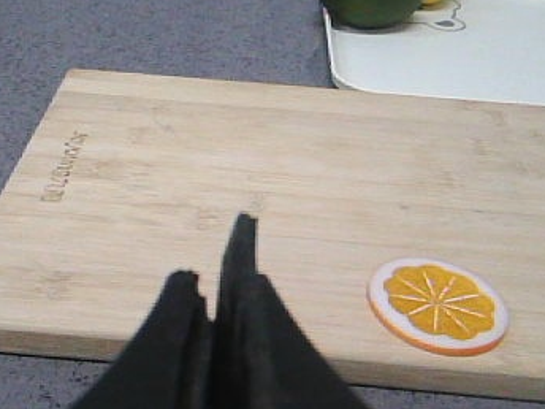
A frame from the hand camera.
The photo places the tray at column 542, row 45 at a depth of 25.3 inches.
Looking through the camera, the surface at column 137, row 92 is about 19.1 inches away.
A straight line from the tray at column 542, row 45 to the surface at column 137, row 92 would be 13.7 inches long.
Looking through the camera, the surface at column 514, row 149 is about 18.5 inches away.
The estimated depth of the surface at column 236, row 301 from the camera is 4.5 inches.
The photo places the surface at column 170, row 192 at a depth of 15.7 inches.
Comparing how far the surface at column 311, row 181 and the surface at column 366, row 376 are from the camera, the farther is the surface at column 311, row 181.
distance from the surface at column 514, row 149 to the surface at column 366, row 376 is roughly 8.1 inches
